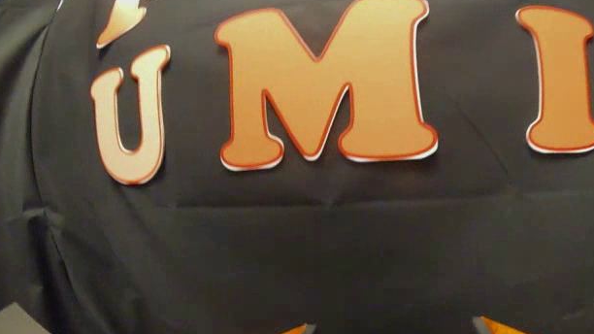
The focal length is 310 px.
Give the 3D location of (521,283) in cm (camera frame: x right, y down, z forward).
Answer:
(40.2, 25.1, 42.8)

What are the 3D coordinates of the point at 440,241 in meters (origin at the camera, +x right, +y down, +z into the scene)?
(0.234, 0.143, 0.468)

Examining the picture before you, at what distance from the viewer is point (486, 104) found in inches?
16.75

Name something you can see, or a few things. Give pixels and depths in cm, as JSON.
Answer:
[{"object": "black cloth wall", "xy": [393, 255], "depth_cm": 49.4}]

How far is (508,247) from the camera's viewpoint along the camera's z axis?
433 mm

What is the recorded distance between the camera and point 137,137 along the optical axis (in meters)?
0.655

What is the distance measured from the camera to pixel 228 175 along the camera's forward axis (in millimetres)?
574

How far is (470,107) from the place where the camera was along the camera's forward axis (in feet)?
1.426

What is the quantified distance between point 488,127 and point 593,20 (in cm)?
38.1

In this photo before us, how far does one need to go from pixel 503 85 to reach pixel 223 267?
653 mm

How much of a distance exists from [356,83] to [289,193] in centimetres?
23.9

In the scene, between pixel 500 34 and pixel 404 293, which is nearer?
pixel 500 34

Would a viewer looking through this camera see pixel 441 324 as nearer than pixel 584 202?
No

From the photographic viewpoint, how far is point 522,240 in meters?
0.424

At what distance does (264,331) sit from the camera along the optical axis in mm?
606

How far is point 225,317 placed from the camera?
2.088ft

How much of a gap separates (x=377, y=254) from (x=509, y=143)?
314mm
